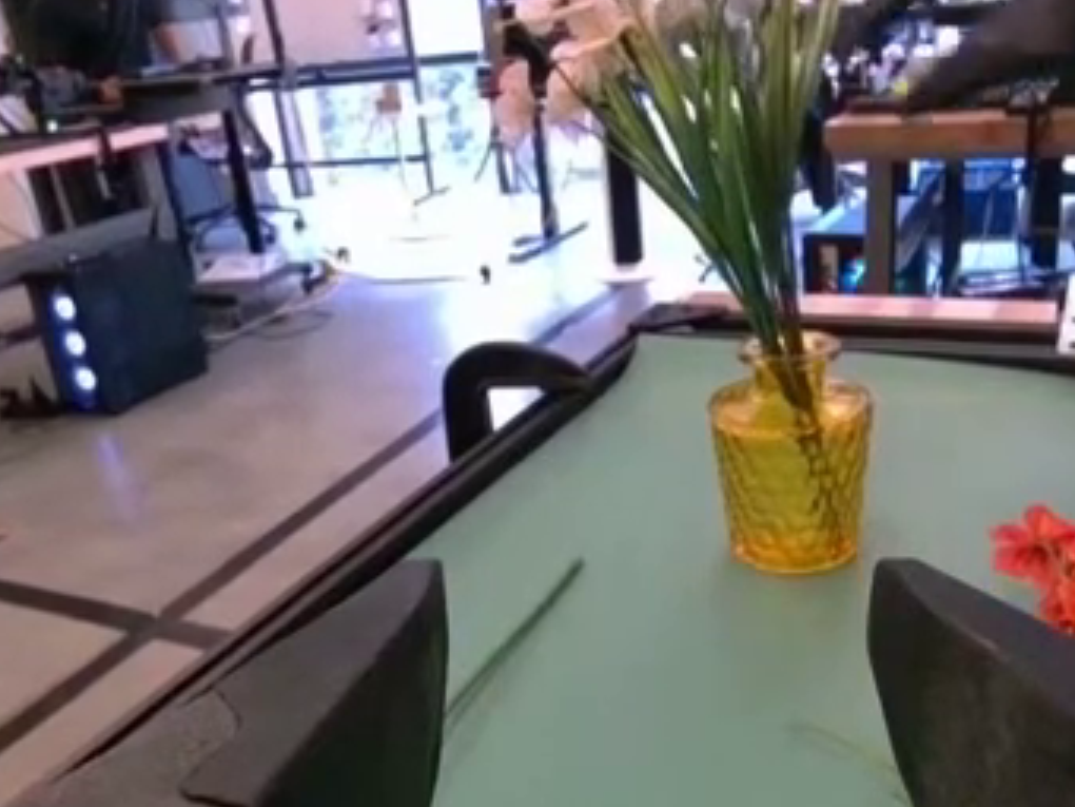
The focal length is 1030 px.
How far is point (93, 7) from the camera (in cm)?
351.8
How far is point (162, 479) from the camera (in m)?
2.79
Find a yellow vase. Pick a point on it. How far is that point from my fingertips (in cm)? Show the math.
Where the fingertips would meet: pixel (658, 612), depth ≈ 11.0 cm
Yellow vase: pixel (788, 419), depth ≈ 44.9 cm
Ahead = object depth - fingertip depth = 44.9 - 11.0 = 33.9 cm
Right of the fingertips ≈ 8.8 cm
Down from the fingertips ≈ -2.5 cm
Distance = sqrt(ahead^2 + right^2 + down^2) = sqrt(33.9^2 + 8.8^2 + (-2.5)^2) = 35.1 cm
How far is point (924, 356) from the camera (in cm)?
69.8
